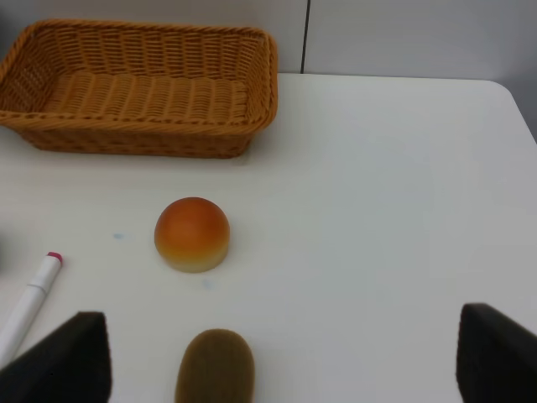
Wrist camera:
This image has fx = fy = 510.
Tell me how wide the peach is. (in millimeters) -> 65 mm
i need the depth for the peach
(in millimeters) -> 426 mm
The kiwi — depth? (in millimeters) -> 347 mm
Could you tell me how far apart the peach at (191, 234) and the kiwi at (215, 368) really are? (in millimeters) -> 120 mm
